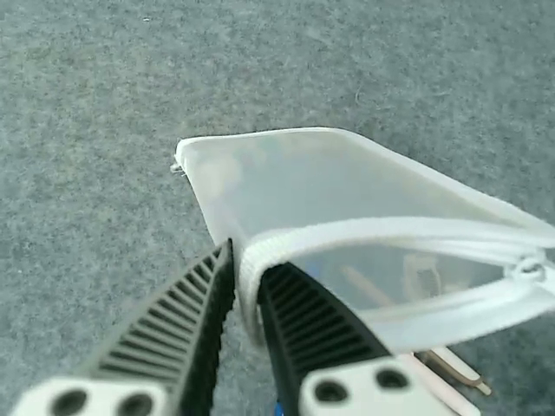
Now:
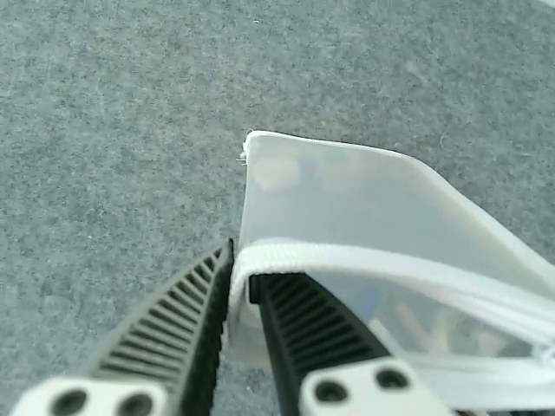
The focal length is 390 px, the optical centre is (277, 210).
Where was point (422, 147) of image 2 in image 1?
[339, 109]
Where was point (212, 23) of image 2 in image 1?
[102, 31]
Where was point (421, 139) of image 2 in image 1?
[336, 102]
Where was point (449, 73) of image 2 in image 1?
[352, 30]
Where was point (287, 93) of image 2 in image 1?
[192, 84]
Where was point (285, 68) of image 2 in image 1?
[186, 60]
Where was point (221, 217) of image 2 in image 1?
[151, 222]
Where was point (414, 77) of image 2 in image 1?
[317, 42]
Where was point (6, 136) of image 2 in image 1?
out of view
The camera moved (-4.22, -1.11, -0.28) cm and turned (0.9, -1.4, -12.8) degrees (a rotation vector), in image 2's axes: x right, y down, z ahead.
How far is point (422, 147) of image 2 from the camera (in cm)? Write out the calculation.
Same point in image 1: (339, 109)
Lens distortion: small
Corrected for the turn = (339, 109) rotated by (-0.9, 1.4, 12.8) degrees = (369, 132)
Parallax in x = 369 - 422 = -53 px
Pixels from centre = 369 - 277 = 92 px
Depth = (focal length * move right - pixels from centre * move ahead) / parallax = (390 * (-4.22) - 92 * (-0.28)) / (-53) = (-1645.8 - (-25.76)) / (-53) = -1620.04 / (-53) = 30.6 cm
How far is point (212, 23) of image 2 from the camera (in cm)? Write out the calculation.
Same point in image 1: (102, 31)
Lens distortion: small
Corrected for the turn = (102, 31) rotated by (-0.9, 1.4, 12.8) degrees = (157, 7)
Parallax in x = 157 - 212 = -55 px
Pixels from centre = 157 - 277 = -120 px
Depth = (focal length * move right - pixels from centre * move ahead) / parallax = (390 * (-4.22) - (-120) * (-0.28)) / (-55) = (-1645.8 - 33.6) / (-55) = -1679.4 / (-55) = 30.5 cm
